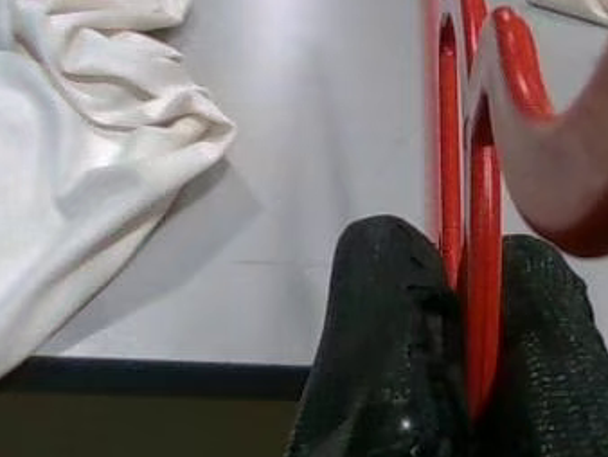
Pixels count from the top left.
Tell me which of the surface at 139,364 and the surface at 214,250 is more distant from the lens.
The surface at 214,250.

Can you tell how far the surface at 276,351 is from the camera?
0.203m.

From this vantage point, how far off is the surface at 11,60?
0.251m.

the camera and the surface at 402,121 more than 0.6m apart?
No.

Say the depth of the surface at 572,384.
0.061m.

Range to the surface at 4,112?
0.239m.

